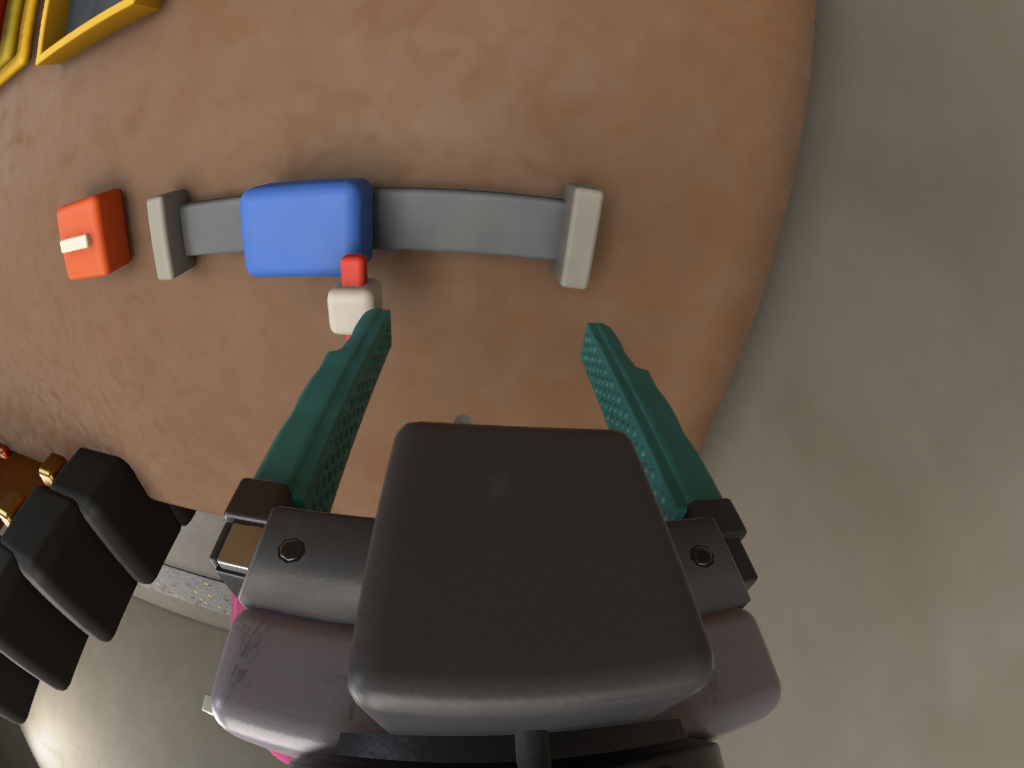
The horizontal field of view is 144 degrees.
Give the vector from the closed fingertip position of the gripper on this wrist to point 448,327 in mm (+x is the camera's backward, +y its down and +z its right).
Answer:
(-90, -15, -31)

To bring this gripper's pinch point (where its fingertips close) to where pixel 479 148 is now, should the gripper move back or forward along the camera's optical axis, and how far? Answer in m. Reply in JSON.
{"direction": "forward", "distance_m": 0.031}

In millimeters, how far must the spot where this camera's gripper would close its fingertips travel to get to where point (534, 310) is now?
94

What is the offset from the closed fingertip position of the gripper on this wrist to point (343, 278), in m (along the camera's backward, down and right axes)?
(-0.008, -0.028, -0.069)

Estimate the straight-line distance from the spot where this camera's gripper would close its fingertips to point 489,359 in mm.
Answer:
104

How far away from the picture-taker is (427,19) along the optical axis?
0.154 metres

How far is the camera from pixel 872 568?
0.135 m

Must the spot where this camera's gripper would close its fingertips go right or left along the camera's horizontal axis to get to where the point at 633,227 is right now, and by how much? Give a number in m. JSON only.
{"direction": "right", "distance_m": 0.083}

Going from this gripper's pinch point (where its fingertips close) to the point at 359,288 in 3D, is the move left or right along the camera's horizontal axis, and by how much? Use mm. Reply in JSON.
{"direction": "left", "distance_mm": 60}

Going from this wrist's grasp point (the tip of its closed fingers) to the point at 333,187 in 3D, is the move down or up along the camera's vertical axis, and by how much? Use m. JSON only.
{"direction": "up", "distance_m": 0.072}

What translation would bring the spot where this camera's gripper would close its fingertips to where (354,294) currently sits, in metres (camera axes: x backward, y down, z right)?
(-0.006, -0.020, -0.062)

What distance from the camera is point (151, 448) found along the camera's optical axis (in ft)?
0.989

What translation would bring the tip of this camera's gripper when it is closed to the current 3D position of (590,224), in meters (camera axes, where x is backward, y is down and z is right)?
(-0.030, -0.061, 0.050)

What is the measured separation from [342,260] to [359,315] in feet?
0.089

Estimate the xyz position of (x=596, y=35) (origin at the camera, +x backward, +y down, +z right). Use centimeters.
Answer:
(-16.3, -19.1, 4.6)

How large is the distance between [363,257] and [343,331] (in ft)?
0.120

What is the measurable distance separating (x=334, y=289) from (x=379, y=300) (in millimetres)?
23

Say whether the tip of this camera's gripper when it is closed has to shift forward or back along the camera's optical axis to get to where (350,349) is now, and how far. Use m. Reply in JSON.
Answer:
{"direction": "back", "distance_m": 0.041}

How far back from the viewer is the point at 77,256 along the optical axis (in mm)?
162

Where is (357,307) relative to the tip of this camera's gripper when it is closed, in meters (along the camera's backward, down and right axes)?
(-0.009, -0.014, -0.061)
